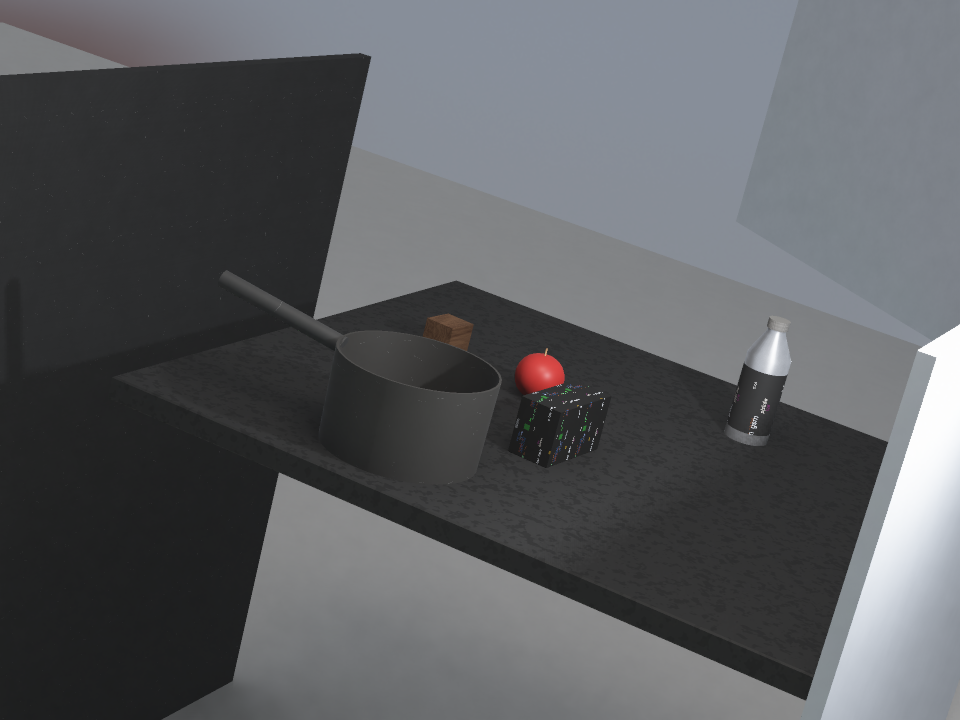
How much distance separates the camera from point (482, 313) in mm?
3058

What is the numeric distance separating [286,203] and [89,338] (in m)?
0.475

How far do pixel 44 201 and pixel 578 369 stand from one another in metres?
0.795

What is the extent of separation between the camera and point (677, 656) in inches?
161.13

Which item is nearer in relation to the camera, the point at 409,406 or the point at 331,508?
the point at 409,406

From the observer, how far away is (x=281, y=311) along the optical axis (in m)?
2.411

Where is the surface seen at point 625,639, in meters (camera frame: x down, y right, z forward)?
(0.569, 0.296, 4.111)

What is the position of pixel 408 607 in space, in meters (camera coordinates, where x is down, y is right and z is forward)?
(0.491, -0.142, 4.010)

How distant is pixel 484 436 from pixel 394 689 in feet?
4.569

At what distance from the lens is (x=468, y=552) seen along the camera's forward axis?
2238 mm

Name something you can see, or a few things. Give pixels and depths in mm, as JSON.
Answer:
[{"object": "block", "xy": [449, 330], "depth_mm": 2791}, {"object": "bottle", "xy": [760, 386], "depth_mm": 2731}]

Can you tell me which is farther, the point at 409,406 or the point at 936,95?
the point at 936,95

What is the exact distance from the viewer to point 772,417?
9.040 ft

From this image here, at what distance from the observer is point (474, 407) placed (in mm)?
2323

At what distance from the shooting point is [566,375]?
2859 millimetres

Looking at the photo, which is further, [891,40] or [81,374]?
[891,40]

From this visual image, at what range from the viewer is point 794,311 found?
23.254 feet

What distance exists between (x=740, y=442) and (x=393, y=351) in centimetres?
55.6
